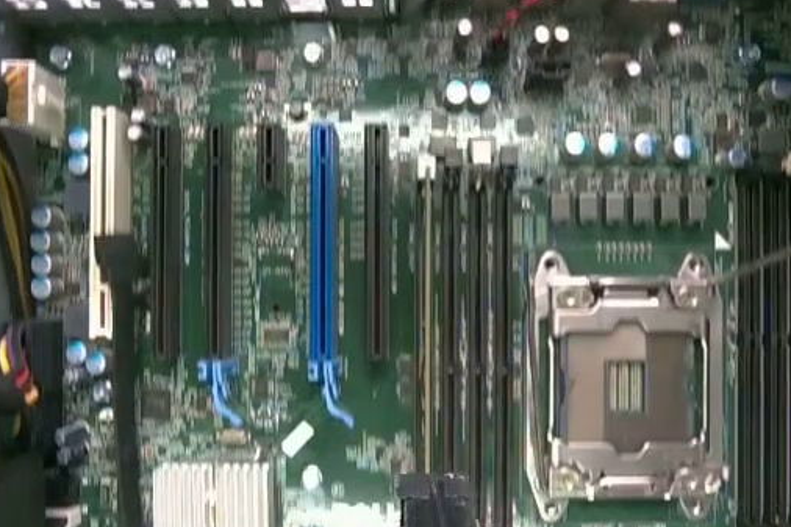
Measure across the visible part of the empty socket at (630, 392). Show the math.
Actual size: about 8.4 cm
Opposite edges: (628, 277), (633, 497)
Size in the image = sqrt((633 - 628)^2 + (497 - 277)^2) = 220 px
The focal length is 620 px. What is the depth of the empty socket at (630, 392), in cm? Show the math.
Distance from the camera = focal length * actual size / size in the image = 620 * 8.4 / 220 = 23.7 cm
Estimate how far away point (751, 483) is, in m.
0.235
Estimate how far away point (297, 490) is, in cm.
23.9
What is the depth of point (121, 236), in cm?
22.3
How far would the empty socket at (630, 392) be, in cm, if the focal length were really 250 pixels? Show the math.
Distance from the camera = focal length * actual size / size in the image = 250 * 8.4 / 220 = 9.5 cm
